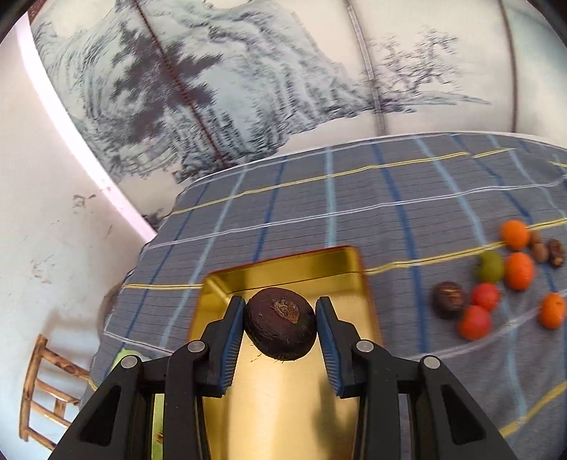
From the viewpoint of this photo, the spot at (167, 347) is 257 millimeters away.
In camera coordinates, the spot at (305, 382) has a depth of 182 millimeters.
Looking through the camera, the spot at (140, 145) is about 645 millimeters away.
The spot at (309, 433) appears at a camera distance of 142 millimeters.
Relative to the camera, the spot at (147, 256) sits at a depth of 453 millimeters.
